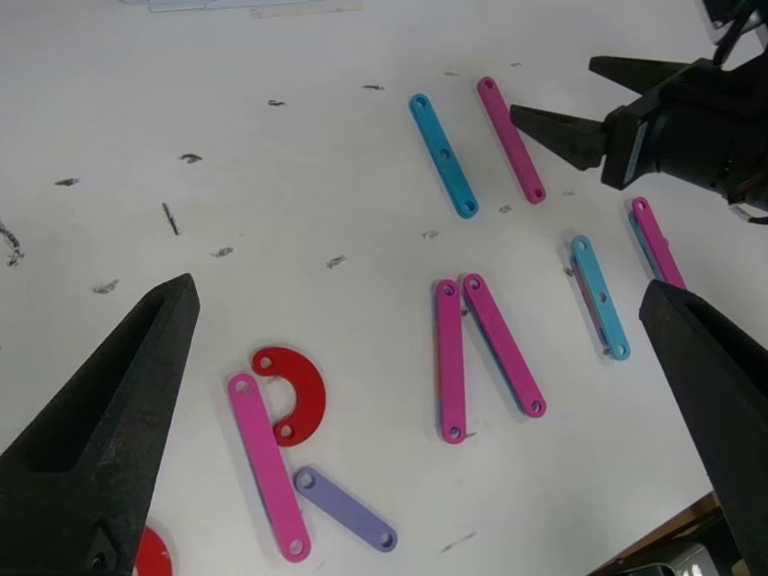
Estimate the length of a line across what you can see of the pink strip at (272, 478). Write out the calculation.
Real size ≈ 13.0 cm
Endpoints: (237, 375), (300, 560)
Size in the image = sqrt((300 - 237)^2 + (560 - 375)^2) = 195 px
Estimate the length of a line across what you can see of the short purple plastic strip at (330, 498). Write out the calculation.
Real size ≈ 9.0 cm
Endpoints: (296, 473), (395, 546)
Size in the image = sqrt((395 - 296)^2 + (546 - 473)^2) = 123 px
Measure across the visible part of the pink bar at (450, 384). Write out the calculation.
Real size ≈ 13.1 cm
Endpoints: (446, 280), (453, 443)
Size in the image = sqrt((453 - 446)^2 + (443 - 280)^2) = 163 px
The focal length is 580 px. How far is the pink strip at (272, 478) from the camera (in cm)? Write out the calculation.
Distance = focal length * real size / size in the image = 580 * 13.0 / 195 = 38.7 cm
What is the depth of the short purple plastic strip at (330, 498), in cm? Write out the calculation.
Distance = focal length * real size / size in the image = 580 * 9.0 / 123 = 42.4 cm
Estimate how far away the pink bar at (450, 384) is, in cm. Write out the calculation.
Distance = focal length * real size / size in the image = 580 * 13.1 / 163 = 46.6 cm
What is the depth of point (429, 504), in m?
0.431
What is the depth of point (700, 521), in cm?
56.0
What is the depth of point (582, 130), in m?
0.407
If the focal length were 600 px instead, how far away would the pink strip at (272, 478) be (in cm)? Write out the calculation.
Distance = focal length * real size / size in the image = 600 * 13.0 / 195 = 40.0 cm
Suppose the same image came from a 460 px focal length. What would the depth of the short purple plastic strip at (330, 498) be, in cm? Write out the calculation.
Distance = focal length * real size / size in the image = 460 * 9.0 / 123 = 33.7 cm
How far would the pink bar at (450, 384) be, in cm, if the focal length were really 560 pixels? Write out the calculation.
Distance = focal length * real size / size in the image = 560 * 13.1 / 163 = 45.0 cm
